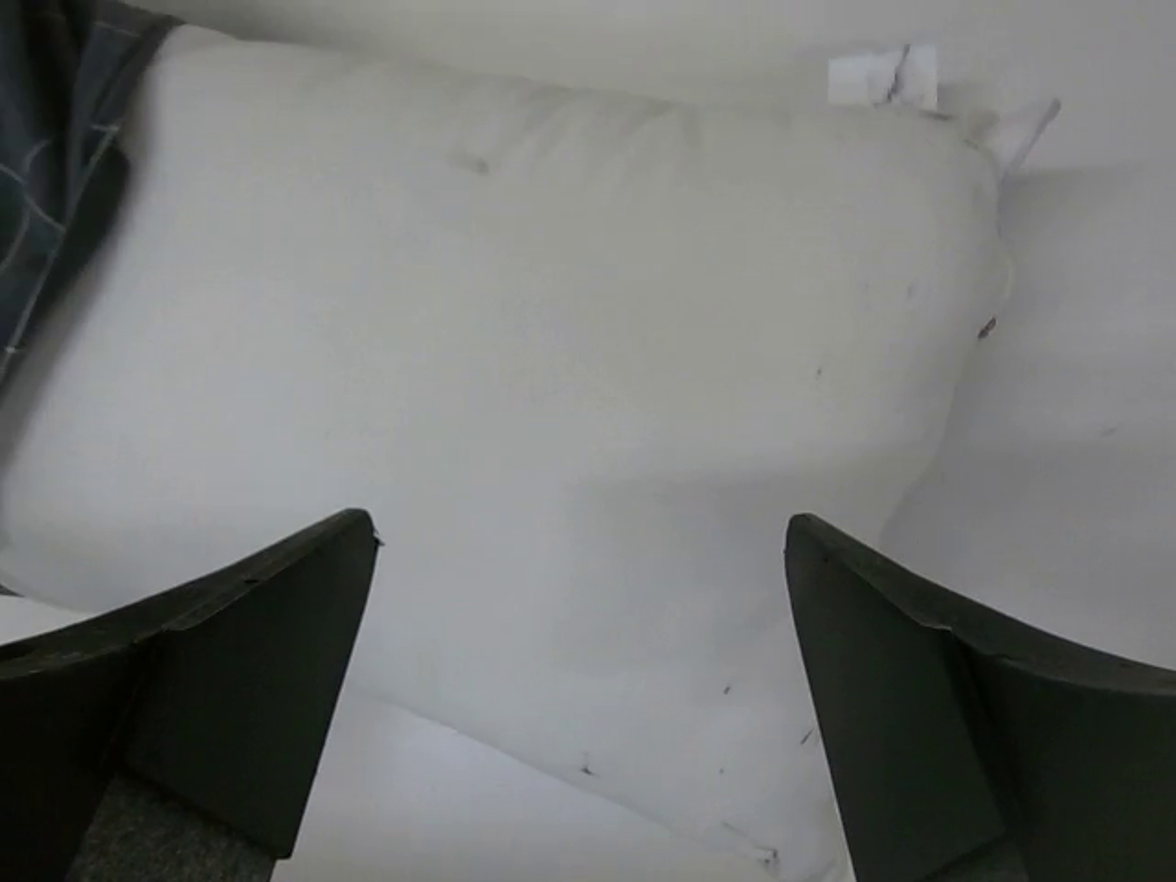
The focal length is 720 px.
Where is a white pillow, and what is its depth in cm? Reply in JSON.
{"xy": [590, 335], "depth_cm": 24.3}
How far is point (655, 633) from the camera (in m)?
0.249
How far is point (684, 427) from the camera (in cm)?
23.7
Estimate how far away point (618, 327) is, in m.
0.242
